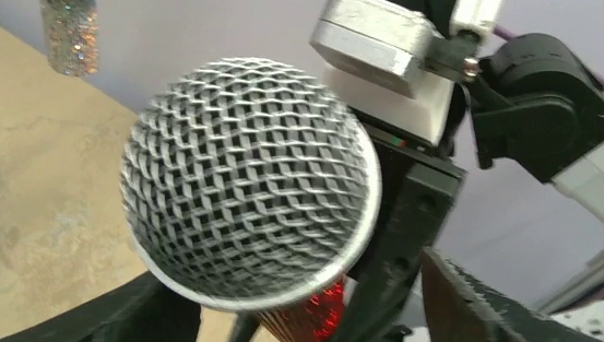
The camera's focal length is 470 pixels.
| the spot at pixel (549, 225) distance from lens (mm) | 649 |
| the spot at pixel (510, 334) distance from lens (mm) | 77 |
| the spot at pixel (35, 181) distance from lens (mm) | 577 |
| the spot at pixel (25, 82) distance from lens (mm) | 678 |
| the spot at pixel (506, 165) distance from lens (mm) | 621 |
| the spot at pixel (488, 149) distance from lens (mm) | 250 |
